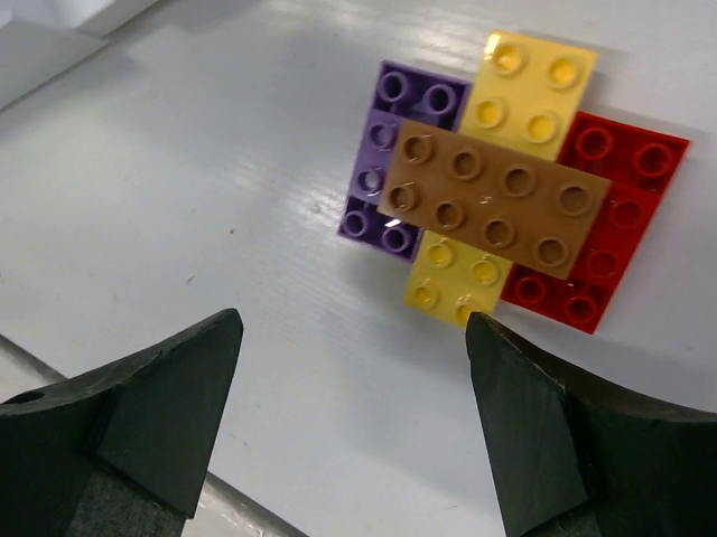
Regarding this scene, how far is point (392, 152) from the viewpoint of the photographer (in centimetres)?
14.8

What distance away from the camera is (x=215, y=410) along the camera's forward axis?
0.13 metres

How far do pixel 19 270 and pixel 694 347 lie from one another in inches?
14.02

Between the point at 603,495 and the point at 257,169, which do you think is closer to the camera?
the point at 603,495

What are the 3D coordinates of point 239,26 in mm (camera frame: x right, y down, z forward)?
(-53, -100, 181)

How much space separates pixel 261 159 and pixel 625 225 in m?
0.14

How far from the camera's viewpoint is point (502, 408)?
0.355 ft

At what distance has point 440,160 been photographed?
0.14 metres

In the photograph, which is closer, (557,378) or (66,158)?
(557,378)

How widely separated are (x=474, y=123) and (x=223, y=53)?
11.8 cm

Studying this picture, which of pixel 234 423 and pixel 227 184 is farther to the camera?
pixel 234 423

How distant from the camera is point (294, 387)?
0.22 metres

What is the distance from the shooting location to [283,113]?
0.600ft

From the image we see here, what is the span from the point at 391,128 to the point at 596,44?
6.9cm

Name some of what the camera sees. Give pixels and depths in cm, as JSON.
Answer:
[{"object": "brown plate", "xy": [527, 206], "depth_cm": 12.9}, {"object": "stacked legos", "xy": [493, 200], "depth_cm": 13.2}]

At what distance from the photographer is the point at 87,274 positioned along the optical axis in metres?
0.25

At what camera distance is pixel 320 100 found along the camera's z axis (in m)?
0.18

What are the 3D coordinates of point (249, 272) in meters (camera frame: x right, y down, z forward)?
(-0.056, 0.003, 0.209)
